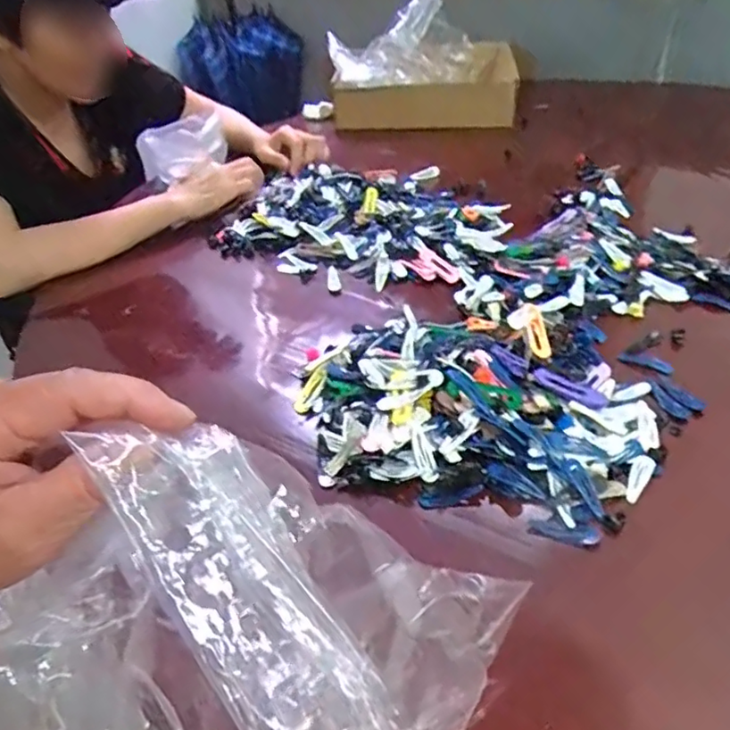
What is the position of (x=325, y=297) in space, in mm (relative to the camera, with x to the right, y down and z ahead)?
(-45, -77, 680)

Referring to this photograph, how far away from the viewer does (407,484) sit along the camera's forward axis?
0.452 meters

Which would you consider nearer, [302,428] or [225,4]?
[302,428]

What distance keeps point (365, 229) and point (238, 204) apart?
221 millimetres

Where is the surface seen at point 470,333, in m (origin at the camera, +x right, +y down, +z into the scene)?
(0.095, -0.029, 0.539)

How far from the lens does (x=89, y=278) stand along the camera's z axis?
798 mm

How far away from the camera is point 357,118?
1121 mm

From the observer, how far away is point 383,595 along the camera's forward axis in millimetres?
236

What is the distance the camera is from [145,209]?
2.638 feet

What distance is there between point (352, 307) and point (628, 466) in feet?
1.100

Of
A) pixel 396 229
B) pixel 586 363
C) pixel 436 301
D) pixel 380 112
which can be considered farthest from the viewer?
pixel 380 112

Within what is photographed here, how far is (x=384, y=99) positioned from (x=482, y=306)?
69.3 centimetres

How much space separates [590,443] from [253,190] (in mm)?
601

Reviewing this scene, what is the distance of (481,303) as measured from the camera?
0.612 m

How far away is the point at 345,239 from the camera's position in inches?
29.15

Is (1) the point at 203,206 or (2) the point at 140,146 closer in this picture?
(1) the point at 203,206

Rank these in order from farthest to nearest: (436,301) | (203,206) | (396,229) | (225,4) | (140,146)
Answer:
(225,4) > (140,146) > (203,206) > (396,229) > (436,301)

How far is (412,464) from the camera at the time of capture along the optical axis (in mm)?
450

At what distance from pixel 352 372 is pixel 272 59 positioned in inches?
60.41

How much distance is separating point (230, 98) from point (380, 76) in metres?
0.783

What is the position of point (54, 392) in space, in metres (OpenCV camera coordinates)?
(-0.106, 0.009, 0.203)

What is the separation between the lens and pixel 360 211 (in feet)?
2.589

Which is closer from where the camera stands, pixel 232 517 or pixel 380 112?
pixel 232 517
